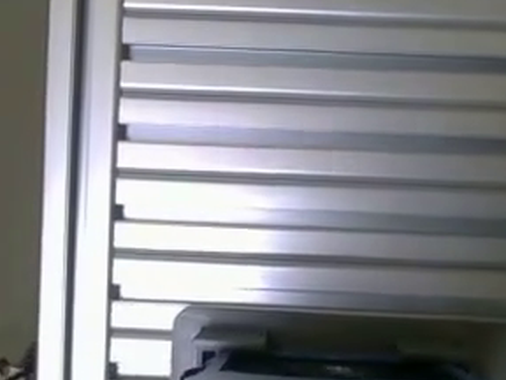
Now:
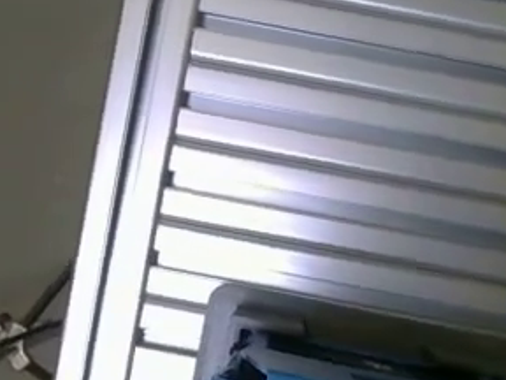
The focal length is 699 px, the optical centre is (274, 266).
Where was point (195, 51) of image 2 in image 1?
[125, 84]
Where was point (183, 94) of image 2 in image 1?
[120, 127]
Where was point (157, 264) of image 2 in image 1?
[119, 298]
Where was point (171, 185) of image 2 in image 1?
[121, 218]
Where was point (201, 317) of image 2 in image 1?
[168, 343]
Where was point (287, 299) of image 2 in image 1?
[250, 314]
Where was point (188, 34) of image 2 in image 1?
[116, 67]
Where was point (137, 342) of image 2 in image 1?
[111, 376]
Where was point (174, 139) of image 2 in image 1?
[117, 173]
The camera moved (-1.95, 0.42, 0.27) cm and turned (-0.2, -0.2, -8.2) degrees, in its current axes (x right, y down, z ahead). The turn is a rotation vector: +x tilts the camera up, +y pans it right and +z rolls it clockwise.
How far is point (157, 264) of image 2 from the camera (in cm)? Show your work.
In image 1: (119, 298)
Lens distortion: small
With the camera's turn undone = (119, 298) rotated by (0.2, 0.2, 8.2) degrees = (119, 273)
Shift in x = 119 - 157 = -38 px
Pixels from centre = 119 - 274 = -155 px
Depth = (focal length * move right - pixels from centre * move ahead) / shift = (699 * (-1.95) - (-155) * 0.27) / (-38) = (-1363.05 - (-41.85)) / (-38) = -1321.2 / (-38) = 34.8 cm
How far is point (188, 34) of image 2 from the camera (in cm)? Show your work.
In image 1: (116, 67)
Lens distortion: small
With the camera's turn undone = (116, 67) rotated by (0.2, 0.2, 8.2) degrees = (149, 44)
Shift in x = 149 - 188 = -39 px
Pixels from centre = 149 - 274 = -125 px
Depth = (focal length * move right - pixels from centre * move ahead) / shift = (699 * (-1.95) - (-125) * 0.27) / (-39) = (-1363.05 - (-33.75)) / (-39) = -1329.3 / (-39) = 34.1 cm
